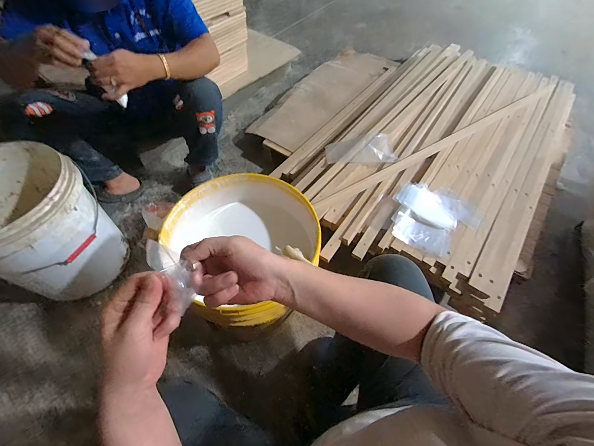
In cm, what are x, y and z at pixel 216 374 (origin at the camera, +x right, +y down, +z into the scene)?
(-21.5, 40.5, 75.1)

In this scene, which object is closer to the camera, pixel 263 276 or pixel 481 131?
pixel 263 276

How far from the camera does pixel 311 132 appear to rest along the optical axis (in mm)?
1194

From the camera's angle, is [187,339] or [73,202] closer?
[73,202]

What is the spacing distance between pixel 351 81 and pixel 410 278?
3.850ft

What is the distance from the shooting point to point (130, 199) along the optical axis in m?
1.05

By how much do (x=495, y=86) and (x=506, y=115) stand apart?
0.537 feet

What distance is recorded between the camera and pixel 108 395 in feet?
0.82

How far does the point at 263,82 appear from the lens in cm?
143.8

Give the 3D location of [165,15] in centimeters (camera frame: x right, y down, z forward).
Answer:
(-34.8, -55.2, 74.8)

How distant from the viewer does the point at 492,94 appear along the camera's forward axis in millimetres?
1097

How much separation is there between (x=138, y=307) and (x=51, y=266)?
62.2 centimetres

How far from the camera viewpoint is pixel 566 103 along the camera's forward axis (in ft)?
3.56

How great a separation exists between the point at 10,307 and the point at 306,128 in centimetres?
114.9

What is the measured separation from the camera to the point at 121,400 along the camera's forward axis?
0.25 meters

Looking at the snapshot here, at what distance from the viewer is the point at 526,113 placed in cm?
104.8

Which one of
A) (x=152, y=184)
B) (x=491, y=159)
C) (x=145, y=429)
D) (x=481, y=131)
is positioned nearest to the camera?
(x=145, y=429)

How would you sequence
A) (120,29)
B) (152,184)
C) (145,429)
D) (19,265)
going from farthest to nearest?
(152,184), (120,29), (19,265), (145,429)

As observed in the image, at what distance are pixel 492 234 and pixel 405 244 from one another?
0.26m

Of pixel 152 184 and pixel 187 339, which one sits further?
pixel 152 184

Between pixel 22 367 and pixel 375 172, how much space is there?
1131 millimetres

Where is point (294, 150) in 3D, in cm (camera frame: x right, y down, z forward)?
(-0.8, -28.6, 111.2)

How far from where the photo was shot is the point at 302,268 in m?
0.33
